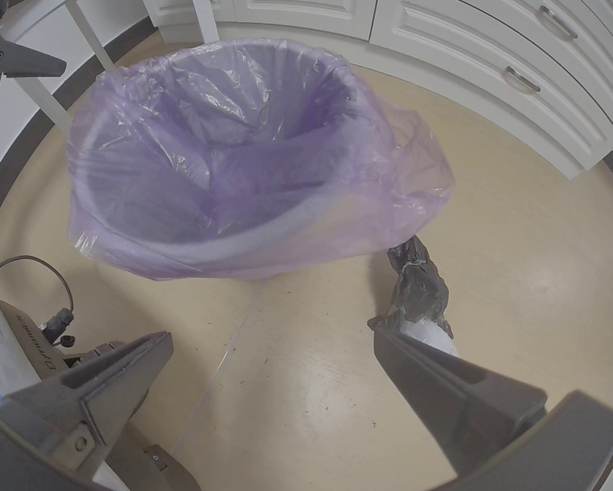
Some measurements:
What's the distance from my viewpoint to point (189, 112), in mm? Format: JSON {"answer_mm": 194}
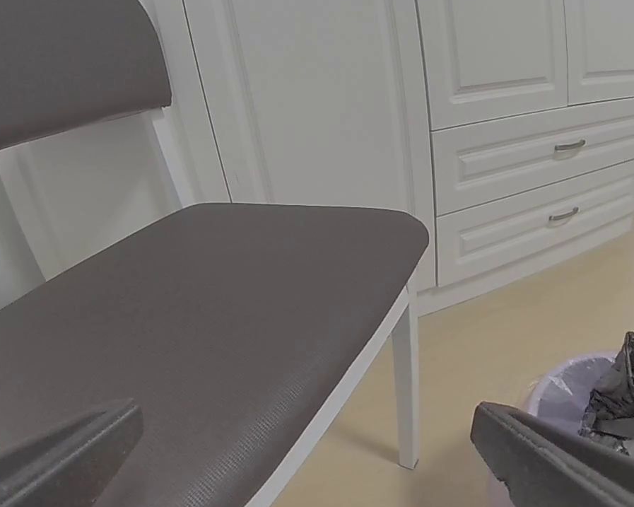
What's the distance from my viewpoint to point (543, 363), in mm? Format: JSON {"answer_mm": 675}
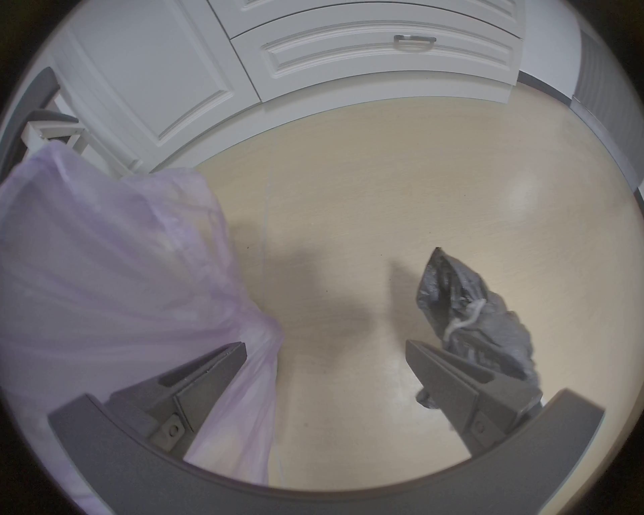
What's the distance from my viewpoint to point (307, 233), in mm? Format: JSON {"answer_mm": 245}
